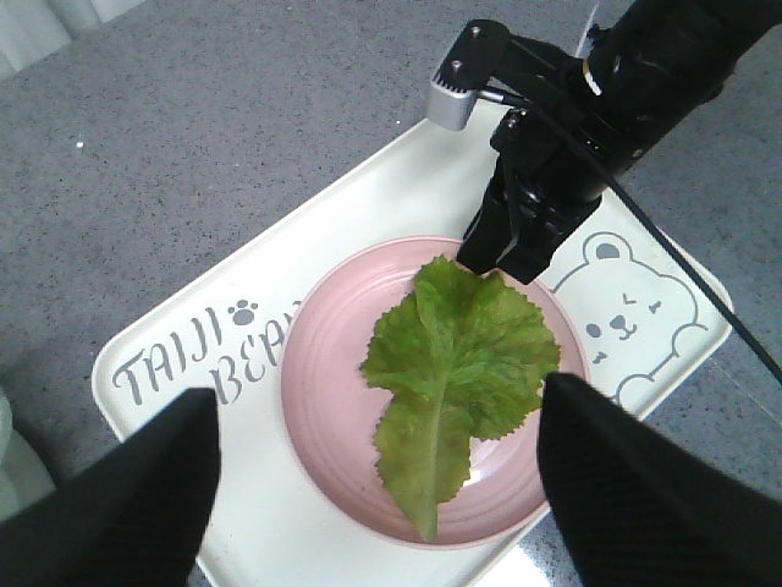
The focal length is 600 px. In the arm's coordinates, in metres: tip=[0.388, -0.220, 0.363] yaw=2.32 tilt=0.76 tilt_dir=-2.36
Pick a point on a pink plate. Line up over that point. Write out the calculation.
Pink plate: at (332, 410)
Where the gripper would land: (376, 485)
Offset right in the image ≈ -0.029 m
Offset up in the image ≈ 0.048 m
Image right, in the arm's axes = (cos(yaw), sin(yaw)) = (cos(2.32), sin(2.32)) = (-0.681, 0.732)
Image up, in the arm's axes = (-sin(yaw), cos(yaw)) = (-0.732, -0.681)
Move = offset right × image right + offset up × image up = -0.029 × (-0.681, 0.732) + 0.048 × (-0.732, -0.681) = (-0.015, -0.054) m
New position = tip + move = (0.388, -0.220) + (-0.015, -0.054) = (0.373, -0.274) m
Length of the move = √((-0.015)² + (-0.054)²) = 0.056 m
Already lined up (within 0.02 m)? 0.056 ≥ 0.02, so no
